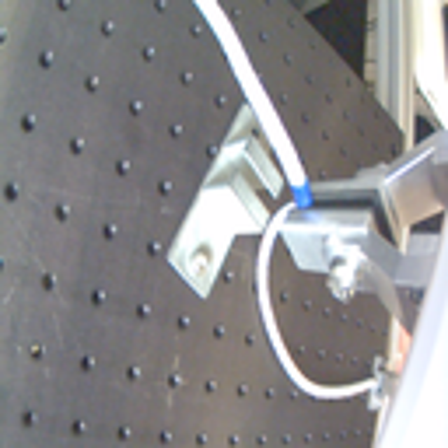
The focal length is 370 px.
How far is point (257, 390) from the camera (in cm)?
21.8
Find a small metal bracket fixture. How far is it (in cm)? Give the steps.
Position in the image: (225, 204)
Endpoints: (200, 189), (265, 222)
Apparent size = sqrt((265 - 200)**2 + (222 - 189)**2) = 73 px
Physical size ~ 3.7 cm
Depth = focal length * physical size / apparent size = 370 * 3.7 / 73 = 18.8 cm
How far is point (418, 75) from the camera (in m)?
0.446
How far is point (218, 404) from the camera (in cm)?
20.1
